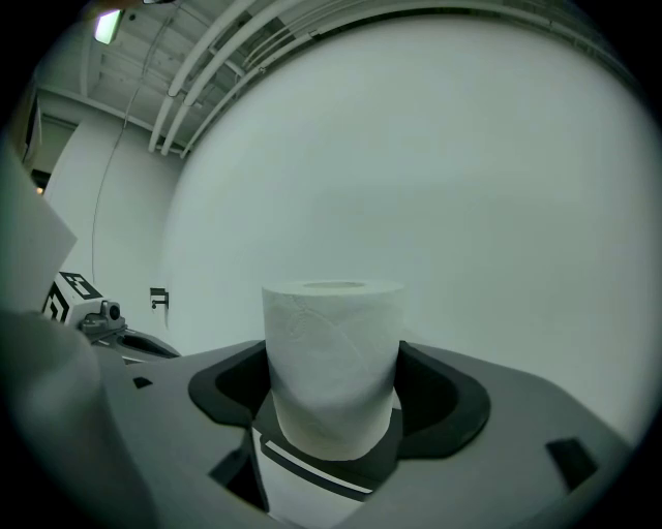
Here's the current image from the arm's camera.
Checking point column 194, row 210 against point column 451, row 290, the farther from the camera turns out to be point column 194, row 210.
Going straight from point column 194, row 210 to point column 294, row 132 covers 0.559 m.
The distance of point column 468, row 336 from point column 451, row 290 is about 0.051 m.
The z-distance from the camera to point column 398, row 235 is 0.164 m.
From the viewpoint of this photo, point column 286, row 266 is 0.231 m away.
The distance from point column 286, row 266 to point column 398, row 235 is 0.162 m.
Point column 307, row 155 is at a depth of 0.247 m.
